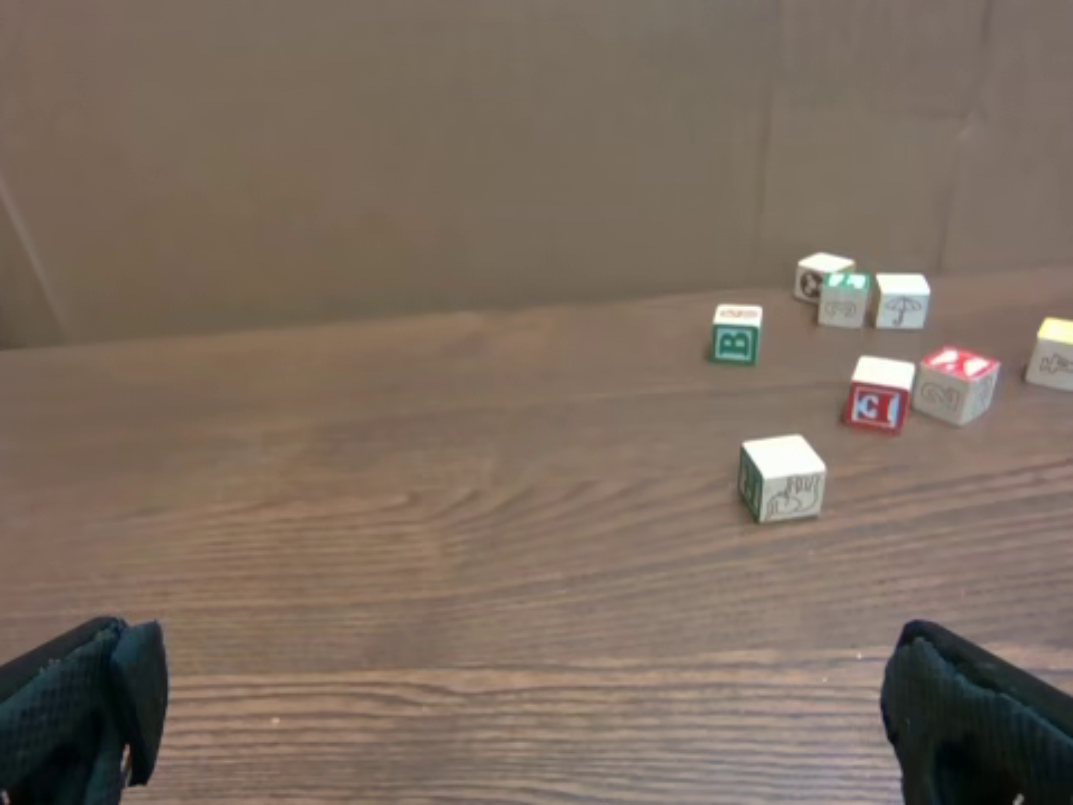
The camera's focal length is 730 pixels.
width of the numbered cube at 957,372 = 0.043 meters.
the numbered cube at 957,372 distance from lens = 0.396 meters.
